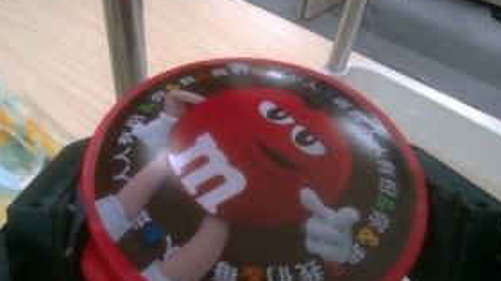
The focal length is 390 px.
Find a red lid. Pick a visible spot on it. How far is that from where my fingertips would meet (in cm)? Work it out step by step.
Where the fingertips would meet: pixel (232, 155), depth ≈ 11.2 cm
Red lid: pixel (253, 188), depth ≈ 7.4 cm
Ahead = object depth − fingertip depth = 7.4 − 11.2 = -3.8 cm
Right of the fingertips ≈ 0.1 cm
Down from the fingertips ≈ 0.4 cm
Distance = √(ahead² + right² + down²) = √((-3.8)² + 0.1² + 0.4²) = 3.8 cm
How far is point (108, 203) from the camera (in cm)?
7.1
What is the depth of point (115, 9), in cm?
11.4
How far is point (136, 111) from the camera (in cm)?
8.6
